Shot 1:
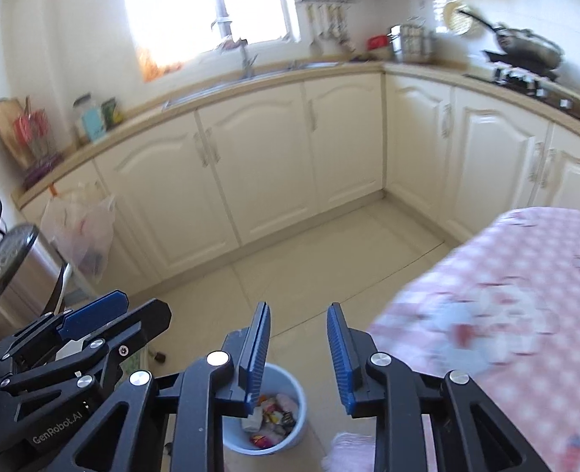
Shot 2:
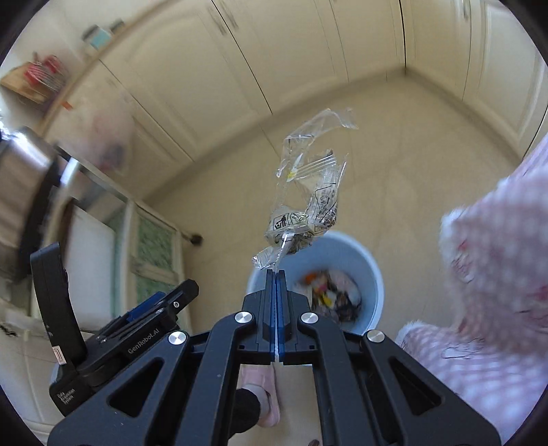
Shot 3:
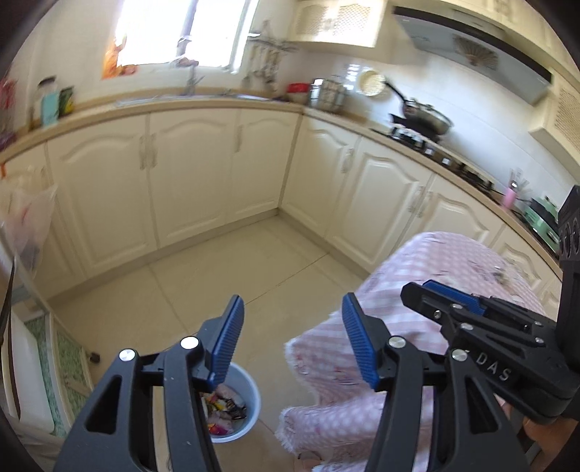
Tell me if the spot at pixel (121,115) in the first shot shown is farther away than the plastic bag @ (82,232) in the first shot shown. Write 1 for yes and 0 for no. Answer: 1
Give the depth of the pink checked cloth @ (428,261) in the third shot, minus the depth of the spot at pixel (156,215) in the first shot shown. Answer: -26.4 inches
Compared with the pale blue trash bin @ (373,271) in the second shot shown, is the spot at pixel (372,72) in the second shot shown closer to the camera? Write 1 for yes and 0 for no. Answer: 0
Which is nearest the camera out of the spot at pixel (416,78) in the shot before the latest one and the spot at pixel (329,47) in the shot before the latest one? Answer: the spot at pixel (329,47) in the shot before the latest one
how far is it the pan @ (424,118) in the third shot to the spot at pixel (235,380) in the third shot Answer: 55.2 inches
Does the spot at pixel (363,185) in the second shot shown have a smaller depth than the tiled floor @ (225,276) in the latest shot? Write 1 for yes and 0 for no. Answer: 1
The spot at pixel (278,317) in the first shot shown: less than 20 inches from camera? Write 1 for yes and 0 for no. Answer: 0
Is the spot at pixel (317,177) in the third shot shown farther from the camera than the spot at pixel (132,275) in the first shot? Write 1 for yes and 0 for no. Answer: 1
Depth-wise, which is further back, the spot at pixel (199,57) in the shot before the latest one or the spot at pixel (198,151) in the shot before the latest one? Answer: the spot at pixel (198,151) in the shot before the latest one
